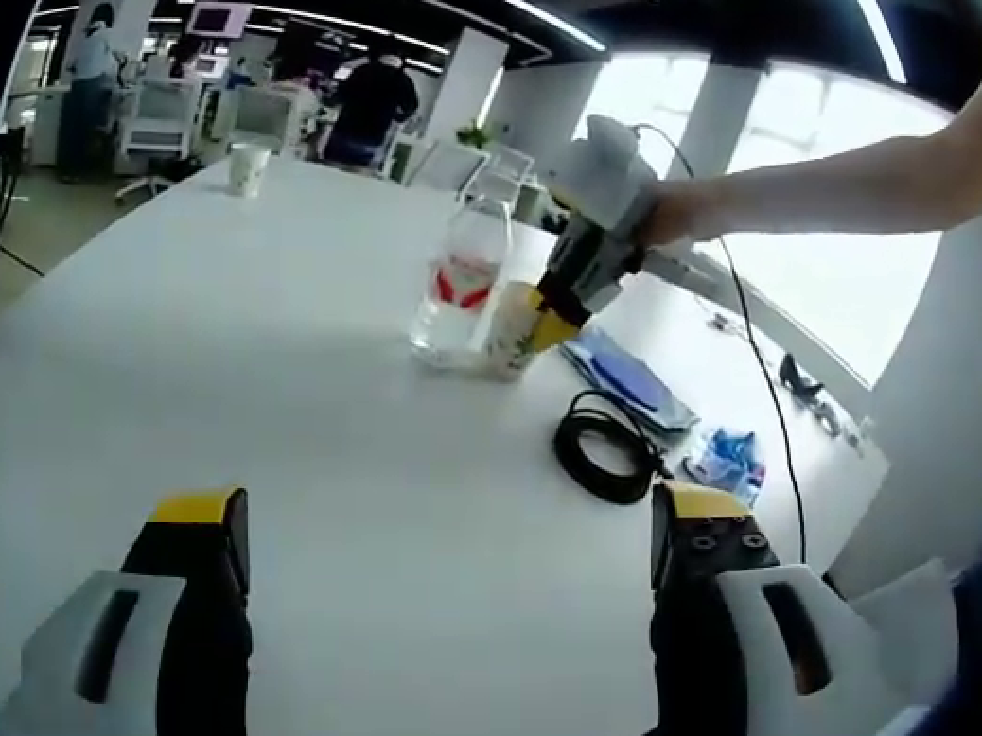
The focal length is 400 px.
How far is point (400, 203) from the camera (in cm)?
89.0
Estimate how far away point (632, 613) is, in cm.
18.3
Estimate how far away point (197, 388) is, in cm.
23.6
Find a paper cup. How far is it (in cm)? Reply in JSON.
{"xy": [509, 352], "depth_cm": 37.4}
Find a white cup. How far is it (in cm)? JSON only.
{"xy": [250, 157], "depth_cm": 56.8}
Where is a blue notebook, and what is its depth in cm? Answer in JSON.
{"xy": [602, 362], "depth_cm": 47.2}
